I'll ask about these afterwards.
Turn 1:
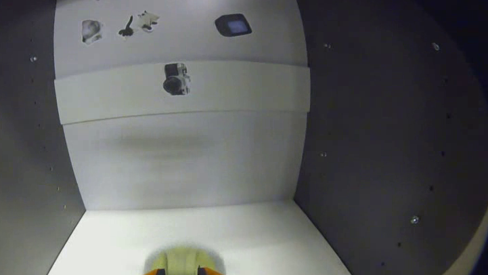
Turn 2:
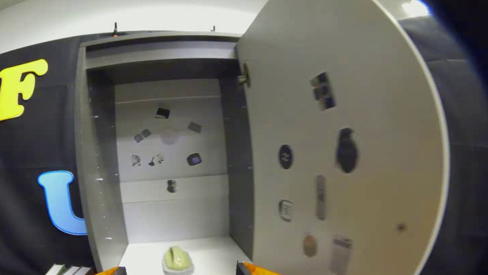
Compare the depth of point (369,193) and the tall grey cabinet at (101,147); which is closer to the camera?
Point (369,193)
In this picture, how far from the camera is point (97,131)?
16.5 inches
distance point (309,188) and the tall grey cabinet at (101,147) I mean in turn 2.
17.6 inches
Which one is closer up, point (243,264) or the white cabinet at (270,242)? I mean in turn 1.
Point (243,264)
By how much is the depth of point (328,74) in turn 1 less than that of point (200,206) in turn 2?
16.0 inches
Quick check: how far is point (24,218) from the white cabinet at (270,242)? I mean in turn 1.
10.9 inches
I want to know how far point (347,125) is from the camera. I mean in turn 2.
8.7 inches
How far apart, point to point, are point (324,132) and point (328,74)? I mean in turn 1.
3.2 inches
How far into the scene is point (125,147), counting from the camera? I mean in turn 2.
23.8 inches
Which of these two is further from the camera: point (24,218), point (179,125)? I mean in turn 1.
Point (179,125)
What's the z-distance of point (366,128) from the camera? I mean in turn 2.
7.7 inches
